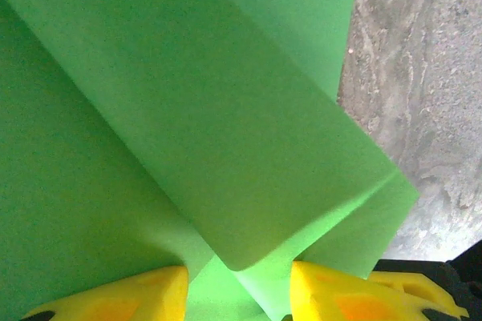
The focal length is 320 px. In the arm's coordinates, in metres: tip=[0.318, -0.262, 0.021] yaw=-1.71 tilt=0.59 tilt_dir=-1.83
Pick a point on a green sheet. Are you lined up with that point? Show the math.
Green sheet: at (211, 93)
Spot straight below the gripper: (222, 265)
Offset right in the image ≈ -0.006 m
Offset up in the image ≈ 0.058 m
Image right, in the arm's axes = (cos(yaw), sin(yaw)) = (cos(-1.71), sin(-1.71)) = (-0.139, -0.990)
Image up, in the arm's axes = (-sin(yaw), cos(yaw)) = (0.990, -0.139)
Move = offset right · image right + offset up · image up = -0.006 · (-0.139, -0.990) + 0.058 · (0.990, -0.139) = (0.058, -0.002) m
Target = tip + move = (0.318, -0.262) + (0.058, -0.002) = (0.376, -0.264) m
Distance to move = √(0.058² + (-0.002)²) = 0.058 m
Lined up (within 0.02 m)? 0.058 ≥ 0.02, so no
